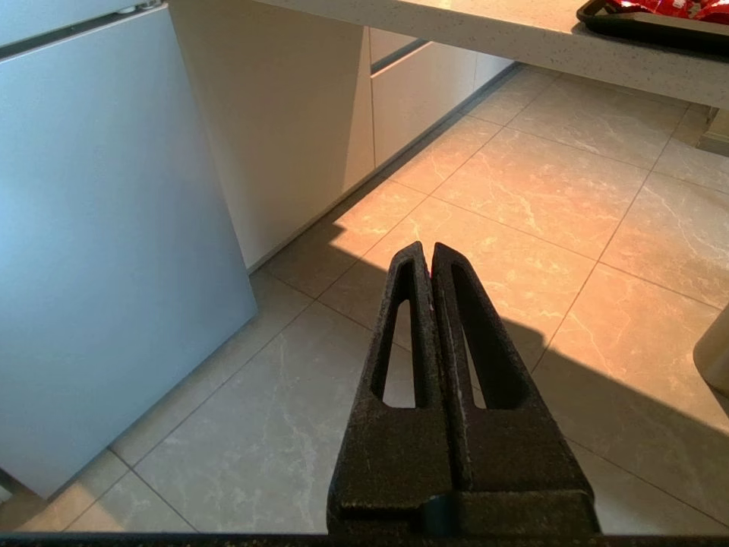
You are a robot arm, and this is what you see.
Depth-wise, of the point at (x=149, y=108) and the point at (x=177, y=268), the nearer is the point at (x=149, y=108).
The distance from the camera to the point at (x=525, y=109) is 217 cm.
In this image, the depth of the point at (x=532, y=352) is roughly 127 cm.
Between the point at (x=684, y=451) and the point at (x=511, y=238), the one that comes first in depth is the point at (x=684, y=451).
